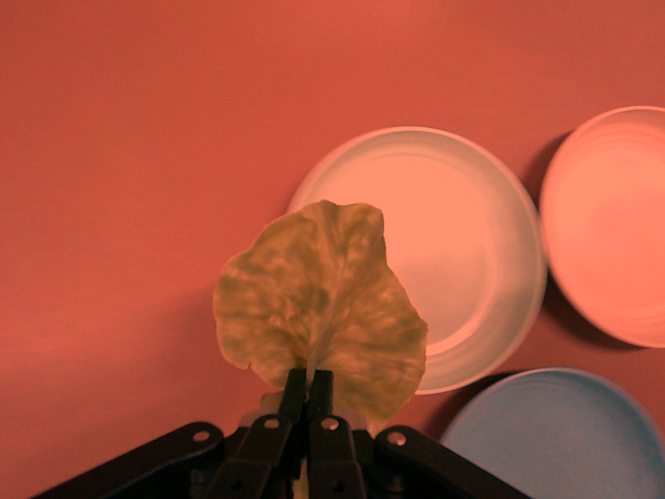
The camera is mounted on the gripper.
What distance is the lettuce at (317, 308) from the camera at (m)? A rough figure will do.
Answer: The camera is 0.15 metres from the lettuce at (317, 308).
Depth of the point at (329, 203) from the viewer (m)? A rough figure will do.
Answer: 0.15 metres or so.
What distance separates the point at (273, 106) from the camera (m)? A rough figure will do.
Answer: It's roughly 0.32 metres from the lens.
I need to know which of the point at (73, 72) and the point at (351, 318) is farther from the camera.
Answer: The more distant is the point at (73, 72).
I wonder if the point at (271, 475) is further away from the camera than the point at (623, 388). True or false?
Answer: False.
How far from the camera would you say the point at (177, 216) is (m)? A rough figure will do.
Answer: Close to 0.31 metres.
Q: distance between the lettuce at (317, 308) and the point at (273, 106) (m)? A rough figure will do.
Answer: My estimate is 0.22 metres.
